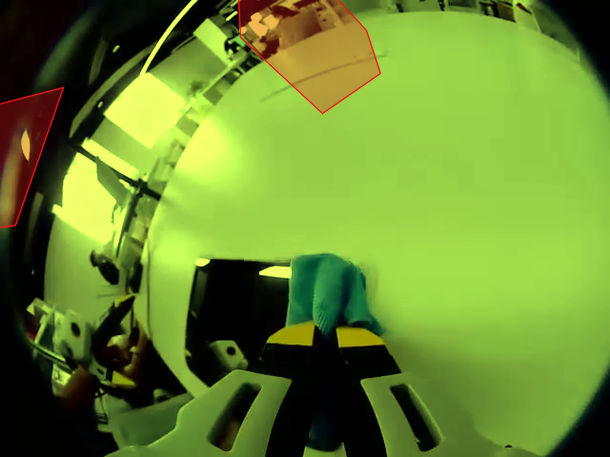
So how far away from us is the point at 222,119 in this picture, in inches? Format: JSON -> {"result_in": 19.5}
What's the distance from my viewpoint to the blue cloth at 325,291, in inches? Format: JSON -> {"result_in": 4.3}
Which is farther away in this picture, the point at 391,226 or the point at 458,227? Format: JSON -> {"result": "point at 391,226"}
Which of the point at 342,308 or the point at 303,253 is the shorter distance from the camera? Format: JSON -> {"result": "point at 342,308"}
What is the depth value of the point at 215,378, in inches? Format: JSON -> {"result_in": 6.2}
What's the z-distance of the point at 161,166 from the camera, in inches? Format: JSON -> {"result_in": 131.6}
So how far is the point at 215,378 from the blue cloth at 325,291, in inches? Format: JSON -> {"result_in": 7.0}
